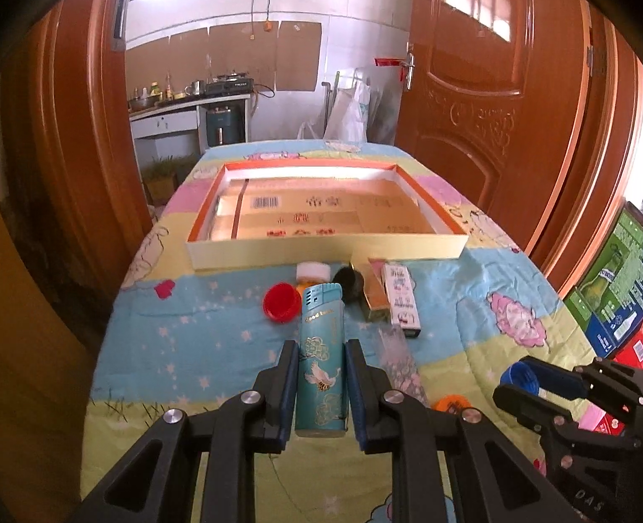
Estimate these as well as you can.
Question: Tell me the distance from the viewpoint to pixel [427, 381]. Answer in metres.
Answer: approx. 0.162 m

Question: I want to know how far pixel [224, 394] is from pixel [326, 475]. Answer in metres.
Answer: approx. 0.084 m

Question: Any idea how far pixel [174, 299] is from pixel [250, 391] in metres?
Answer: approx. 0.164 m

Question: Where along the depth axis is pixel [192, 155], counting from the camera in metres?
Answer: approx. 1.717 m

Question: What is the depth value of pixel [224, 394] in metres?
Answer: approx. 0.146 m

